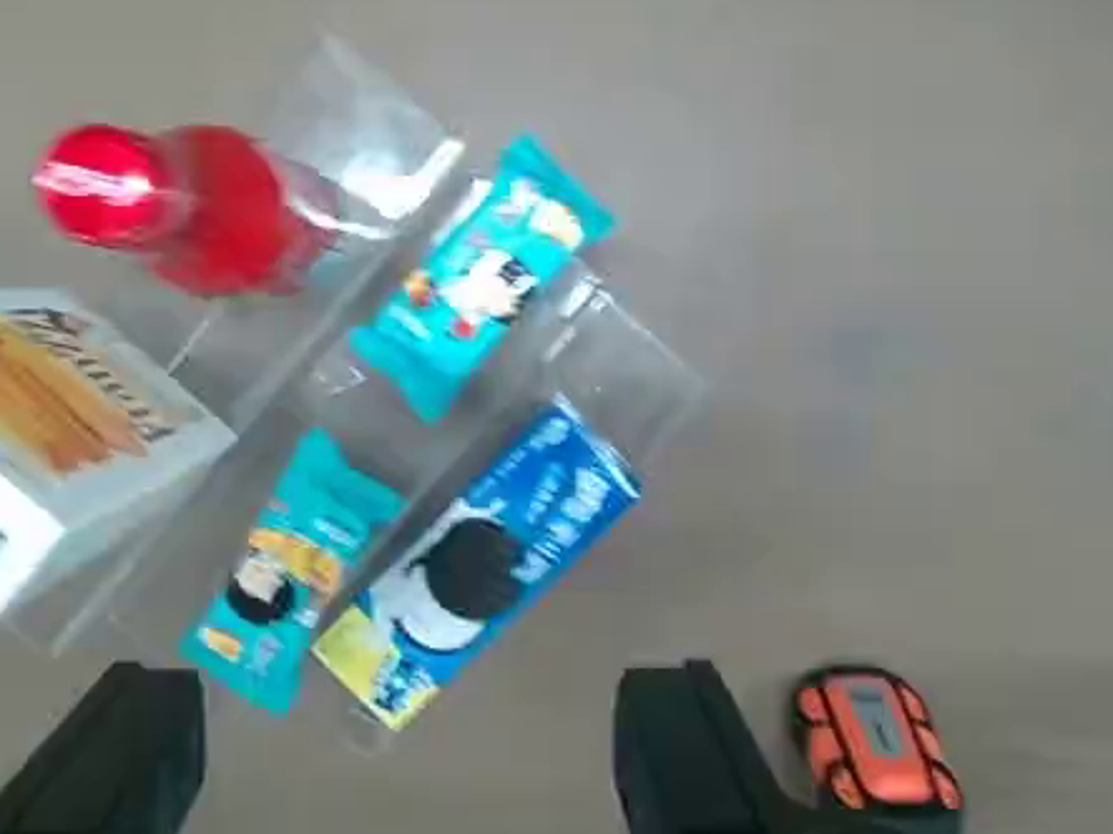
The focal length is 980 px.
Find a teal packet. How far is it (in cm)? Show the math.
Position in the image: (450, 315)
Edges: (390, 377), (569, 176)
Apparent size = sqrt((569 - 390)^2 + (377 - 176)^2) = 269 px
Physical size: about 11.9 cm
Depth = focal length * physical size / apparent size = 980 * 11.9 / 269 = 43.4 cm
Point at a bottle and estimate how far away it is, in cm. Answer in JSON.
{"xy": [222, 217], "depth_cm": 26.1}
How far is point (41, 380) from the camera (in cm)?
31.7
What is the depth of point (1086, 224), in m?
0.534
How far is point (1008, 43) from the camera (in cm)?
52.6
